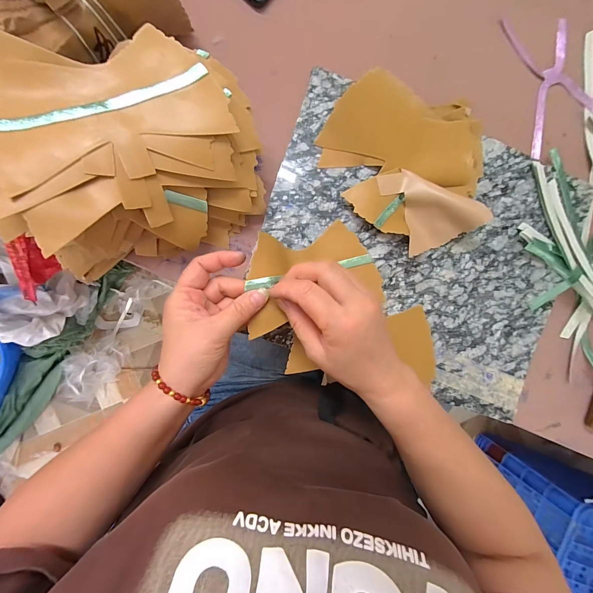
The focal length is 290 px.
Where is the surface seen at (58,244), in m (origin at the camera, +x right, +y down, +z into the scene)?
(-0.172, -0.038, 0.213)

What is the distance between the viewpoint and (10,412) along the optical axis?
92.2cm

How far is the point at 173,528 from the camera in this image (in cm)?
17.9

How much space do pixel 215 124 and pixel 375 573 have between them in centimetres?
33.2

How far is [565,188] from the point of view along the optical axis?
13.51 inches

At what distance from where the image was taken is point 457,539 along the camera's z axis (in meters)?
0.257

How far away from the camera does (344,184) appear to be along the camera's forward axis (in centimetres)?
32.1

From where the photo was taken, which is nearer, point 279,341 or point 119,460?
point 119,460

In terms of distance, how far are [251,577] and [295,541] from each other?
3.0cm

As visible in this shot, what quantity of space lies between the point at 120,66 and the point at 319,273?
220mm

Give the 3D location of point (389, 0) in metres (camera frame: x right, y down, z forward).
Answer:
(0.113, -0.358, 0.356)

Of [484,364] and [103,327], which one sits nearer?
[484,364]

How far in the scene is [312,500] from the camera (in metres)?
0.213

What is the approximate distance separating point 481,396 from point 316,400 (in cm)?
19.6

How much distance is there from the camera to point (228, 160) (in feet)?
0.837

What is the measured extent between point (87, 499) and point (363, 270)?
0.327m

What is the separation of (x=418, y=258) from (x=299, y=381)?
0.230 meters

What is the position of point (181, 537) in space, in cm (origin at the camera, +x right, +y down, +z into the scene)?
(-6.8, 14.2, 17.4)

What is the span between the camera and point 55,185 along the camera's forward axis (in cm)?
21.1

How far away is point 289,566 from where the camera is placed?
170 millimetres

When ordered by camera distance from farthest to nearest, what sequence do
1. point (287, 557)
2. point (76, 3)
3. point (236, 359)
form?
point (236, 359) > point (76, 3) > point (287, 557)

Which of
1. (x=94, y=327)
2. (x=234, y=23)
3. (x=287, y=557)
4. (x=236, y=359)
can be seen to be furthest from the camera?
(x=94, y=327)

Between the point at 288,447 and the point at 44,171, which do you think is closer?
the point at 44,171
